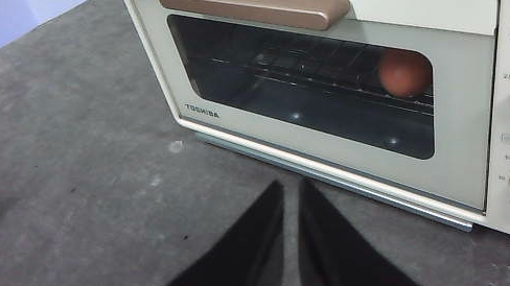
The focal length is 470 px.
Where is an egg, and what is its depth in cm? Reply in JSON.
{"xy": [399, 79], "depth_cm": 29.1}
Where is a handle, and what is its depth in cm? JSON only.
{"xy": [311, 12], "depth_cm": 25.8}
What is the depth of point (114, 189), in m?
0.45
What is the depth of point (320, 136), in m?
0.37
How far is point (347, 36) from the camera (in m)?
0.29
